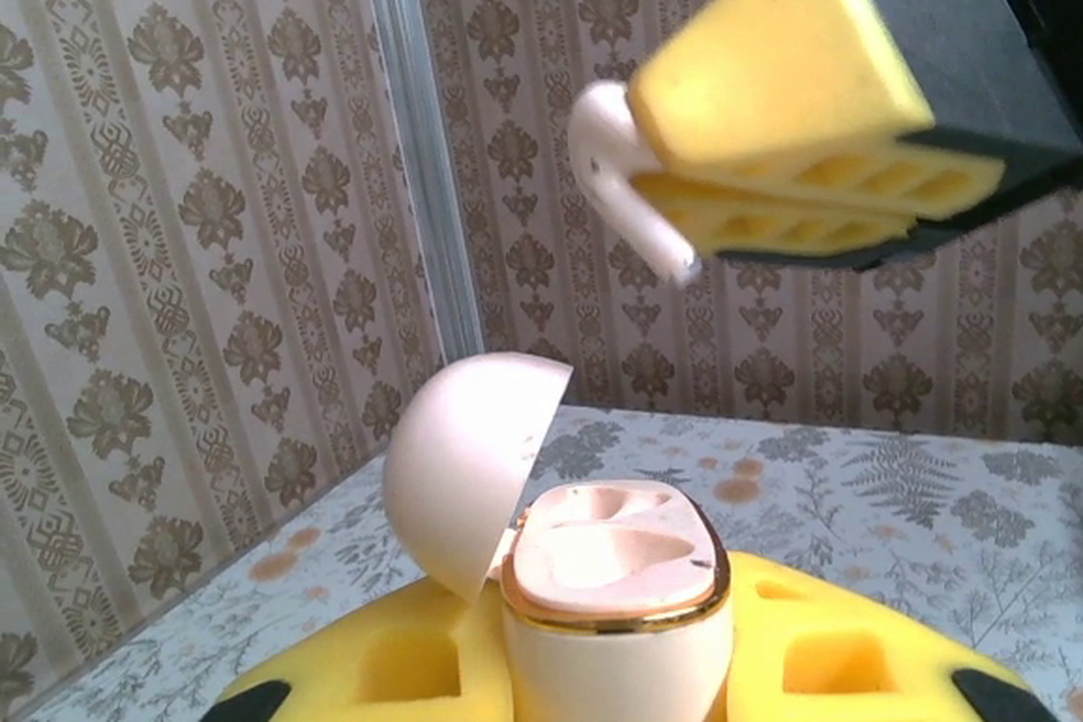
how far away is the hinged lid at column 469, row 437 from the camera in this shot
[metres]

Roughly 0.068 m.

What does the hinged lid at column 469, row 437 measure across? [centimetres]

Roughly 1.4 cm.

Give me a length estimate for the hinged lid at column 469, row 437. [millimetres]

Roughly 23 mm.

